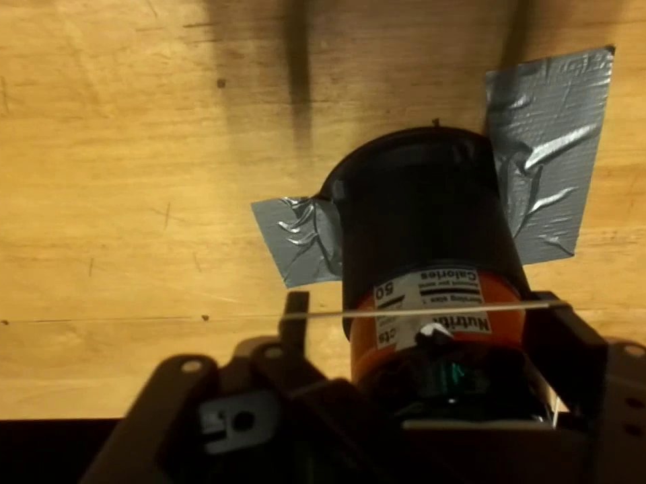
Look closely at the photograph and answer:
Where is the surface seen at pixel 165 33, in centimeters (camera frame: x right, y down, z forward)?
(-6.2, -8.2, 19.4)

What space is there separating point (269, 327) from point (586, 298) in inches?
8.35

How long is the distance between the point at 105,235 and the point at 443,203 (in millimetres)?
190

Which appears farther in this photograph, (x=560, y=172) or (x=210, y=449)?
(x=560, y=172)

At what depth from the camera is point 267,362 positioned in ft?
0.38

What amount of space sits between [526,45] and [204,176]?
0.511ft

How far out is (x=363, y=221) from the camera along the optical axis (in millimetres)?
223

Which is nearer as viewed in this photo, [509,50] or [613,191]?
[509,50]

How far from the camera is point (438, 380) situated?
0.16m

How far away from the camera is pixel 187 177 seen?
0.25 meters

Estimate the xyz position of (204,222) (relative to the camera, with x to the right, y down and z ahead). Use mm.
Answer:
(-65, -11, 272)

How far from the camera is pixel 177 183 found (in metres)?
0.25

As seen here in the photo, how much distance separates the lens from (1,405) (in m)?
0.46

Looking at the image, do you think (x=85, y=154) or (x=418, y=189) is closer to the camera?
(x=418, y=189)

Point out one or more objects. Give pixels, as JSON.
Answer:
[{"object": "thin tan rubber band", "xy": [359, 313]}]

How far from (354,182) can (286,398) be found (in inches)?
5.86

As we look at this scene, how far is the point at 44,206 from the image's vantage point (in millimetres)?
265

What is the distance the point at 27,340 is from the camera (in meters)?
0.37
